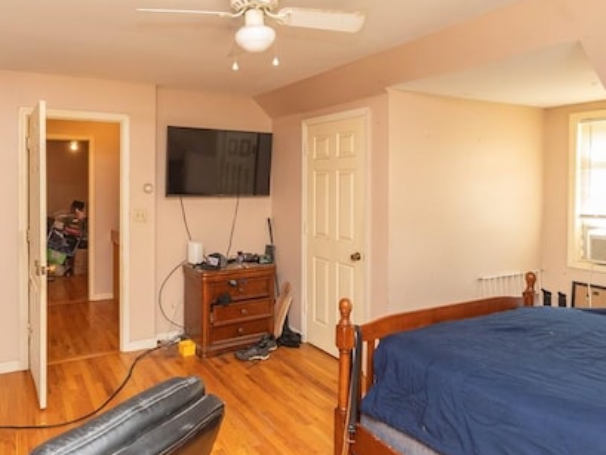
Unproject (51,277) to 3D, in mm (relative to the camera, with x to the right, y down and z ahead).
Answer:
(-3872, 772, 7045)

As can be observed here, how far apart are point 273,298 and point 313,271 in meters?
0.45

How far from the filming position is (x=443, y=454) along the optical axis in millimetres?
1850

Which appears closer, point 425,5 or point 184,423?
point 184,423

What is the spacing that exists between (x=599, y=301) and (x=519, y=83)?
2.10 metres

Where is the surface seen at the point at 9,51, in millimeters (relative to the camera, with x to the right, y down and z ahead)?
(-1929, -1158, 3003)

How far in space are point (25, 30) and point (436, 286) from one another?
3.32 metres

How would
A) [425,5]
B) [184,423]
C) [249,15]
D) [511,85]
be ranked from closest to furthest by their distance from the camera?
[184,423] → [249,15] → [425,5] → [511,85]

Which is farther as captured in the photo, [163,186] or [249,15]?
[163,186]

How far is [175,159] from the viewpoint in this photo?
13.7ft

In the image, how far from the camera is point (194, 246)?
14.1 ft

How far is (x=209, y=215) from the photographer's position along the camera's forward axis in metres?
4.53

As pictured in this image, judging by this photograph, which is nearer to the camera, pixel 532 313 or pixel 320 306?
pixel 532 313

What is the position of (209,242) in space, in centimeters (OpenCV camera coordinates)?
(-91, 14, 455)

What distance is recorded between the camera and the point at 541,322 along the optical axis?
8.09 ft

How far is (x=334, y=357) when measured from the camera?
4072mm

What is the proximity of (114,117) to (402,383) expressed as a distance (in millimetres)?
3160

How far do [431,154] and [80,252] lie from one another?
591 centimetres

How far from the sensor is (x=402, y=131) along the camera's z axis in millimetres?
3557

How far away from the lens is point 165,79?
386cm

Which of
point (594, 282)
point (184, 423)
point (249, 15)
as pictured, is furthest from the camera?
point (594, 282)

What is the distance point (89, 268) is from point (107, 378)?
9.11 feet

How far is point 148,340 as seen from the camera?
4.22 meters
